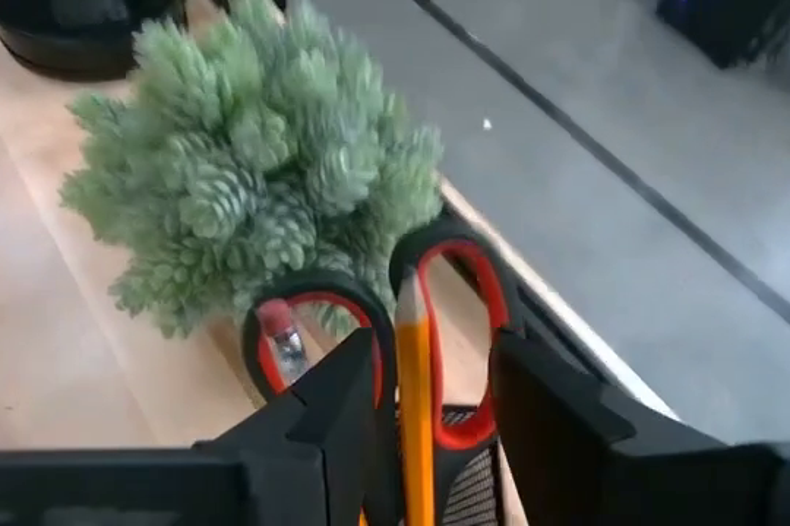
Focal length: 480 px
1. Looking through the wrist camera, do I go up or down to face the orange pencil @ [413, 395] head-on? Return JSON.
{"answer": "down"}
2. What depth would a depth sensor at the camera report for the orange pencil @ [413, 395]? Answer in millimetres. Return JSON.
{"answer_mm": 116}
